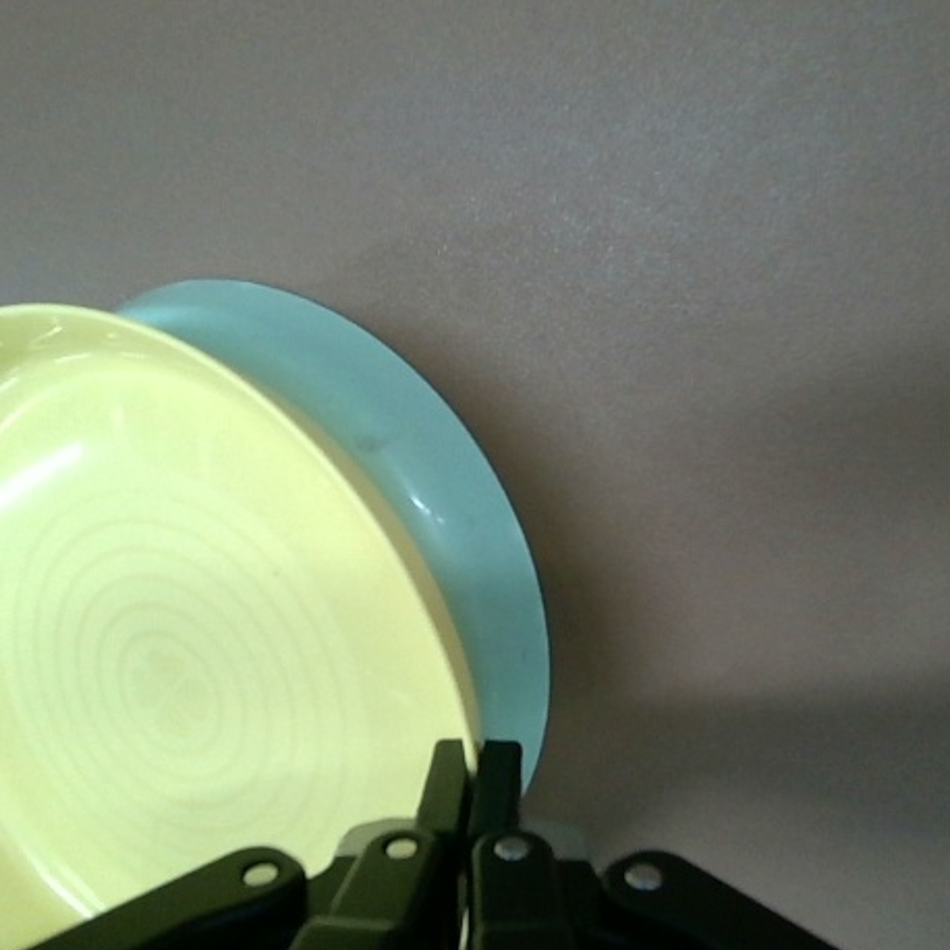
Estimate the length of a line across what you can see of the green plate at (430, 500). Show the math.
Actual span ≈ 12.8 cm
Edges: (218, 281), (548, 669)
Apparent span = sqrt((548 - 218)^2 + (669 - 281)^2) = 509 px
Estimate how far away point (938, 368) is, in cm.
14.5
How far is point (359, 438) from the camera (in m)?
0.176
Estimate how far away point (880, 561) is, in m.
0.157
